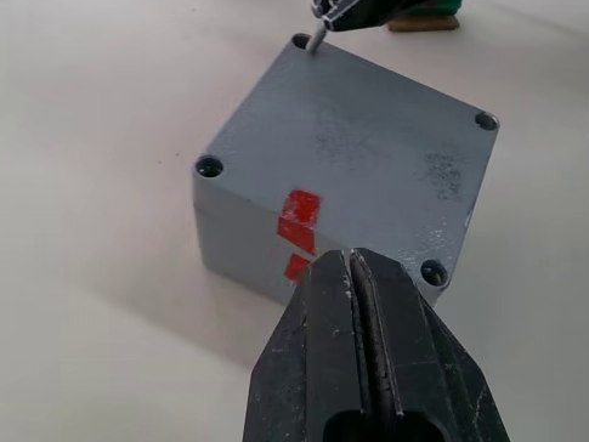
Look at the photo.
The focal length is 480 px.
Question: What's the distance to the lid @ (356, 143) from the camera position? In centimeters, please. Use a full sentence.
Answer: From where the picture was taken, the lid @ (356, 143) is about 14.6 cm away.

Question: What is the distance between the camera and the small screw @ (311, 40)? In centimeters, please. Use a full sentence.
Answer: The camera is separated from the small screw @ (311, 40) by 16.2 cm.

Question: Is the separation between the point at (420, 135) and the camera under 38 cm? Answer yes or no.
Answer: Yes

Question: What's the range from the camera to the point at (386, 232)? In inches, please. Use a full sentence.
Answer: The point at (386, 232) has a depth from the camera of 5.2 in.

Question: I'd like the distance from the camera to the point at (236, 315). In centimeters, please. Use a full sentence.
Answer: Measured from the camera, the point at (236, 315) is 16.6 cm away.

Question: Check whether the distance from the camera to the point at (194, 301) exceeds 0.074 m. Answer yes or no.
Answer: Yes

